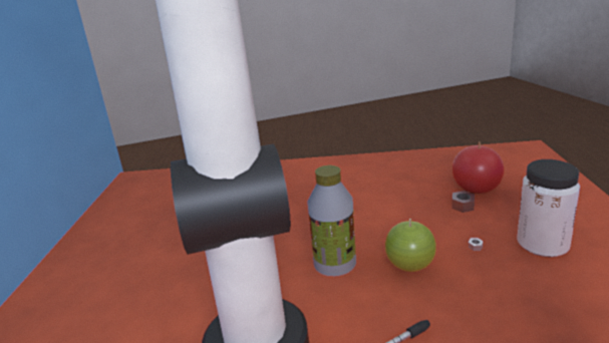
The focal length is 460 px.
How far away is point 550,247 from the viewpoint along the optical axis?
541mm

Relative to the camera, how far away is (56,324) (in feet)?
1.792

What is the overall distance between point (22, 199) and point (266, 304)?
410mm

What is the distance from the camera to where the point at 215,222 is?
354 mm

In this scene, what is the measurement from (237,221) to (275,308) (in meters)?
0.111

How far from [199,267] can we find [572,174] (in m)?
0.474

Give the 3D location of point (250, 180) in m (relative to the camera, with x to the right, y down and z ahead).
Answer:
(-0.041, 0.006, 0.358)

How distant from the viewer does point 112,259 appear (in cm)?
65.1

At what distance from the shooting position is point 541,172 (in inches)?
20.60

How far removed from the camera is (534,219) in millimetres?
538

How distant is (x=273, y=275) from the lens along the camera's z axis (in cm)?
41.2

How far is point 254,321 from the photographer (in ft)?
1.353

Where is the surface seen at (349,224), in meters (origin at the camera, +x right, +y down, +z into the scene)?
(0.055, 0.062, 0.546)

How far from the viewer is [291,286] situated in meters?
0.559

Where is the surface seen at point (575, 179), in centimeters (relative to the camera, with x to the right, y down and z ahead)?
(31.3, 0.9, 50.7)
